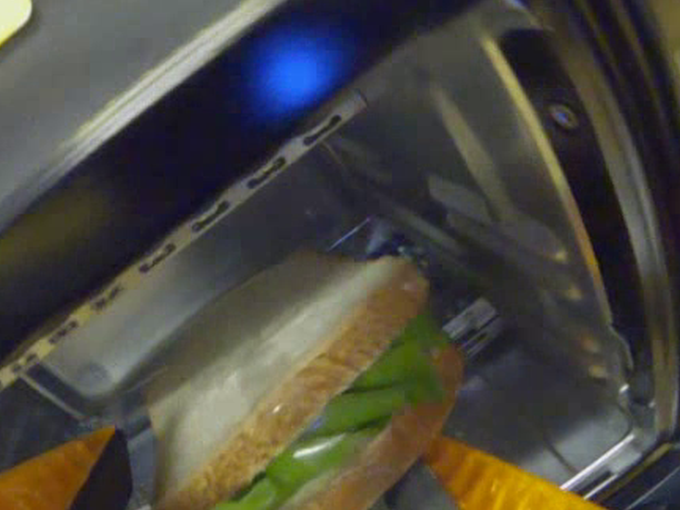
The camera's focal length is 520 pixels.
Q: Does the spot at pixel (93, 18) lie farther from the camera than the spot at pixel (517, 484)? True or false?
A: True.
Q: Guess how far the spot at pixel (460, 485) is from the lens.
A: ~4.4 inches.
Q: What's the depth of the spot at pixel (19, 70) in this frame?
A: ~15.9 inches.
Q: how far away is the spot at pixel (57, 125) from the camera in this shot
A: ~17.2 inches.
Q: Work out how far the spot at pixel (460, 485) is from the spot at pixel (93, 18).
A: ~20.4 inches.
